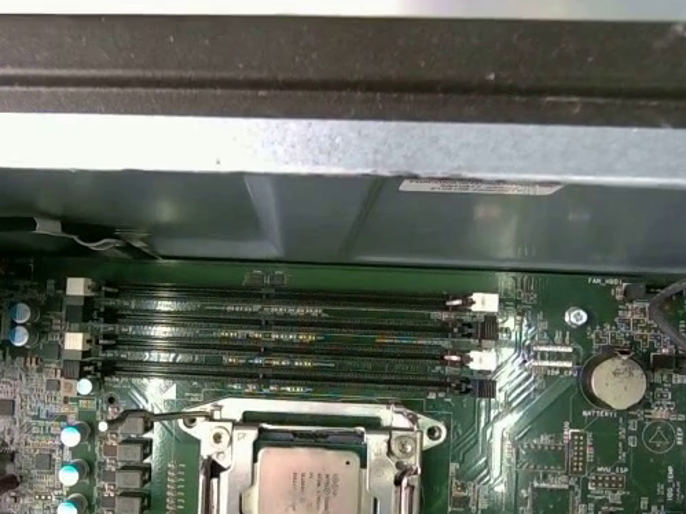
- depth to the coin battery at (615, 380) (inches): 7.8
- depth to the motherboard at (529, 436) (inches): 8.1
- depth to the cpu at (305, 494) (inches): 7.9
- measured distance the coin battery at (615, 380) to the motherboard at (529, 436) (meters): 0.037
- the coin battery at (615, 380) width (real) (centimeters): 2.3
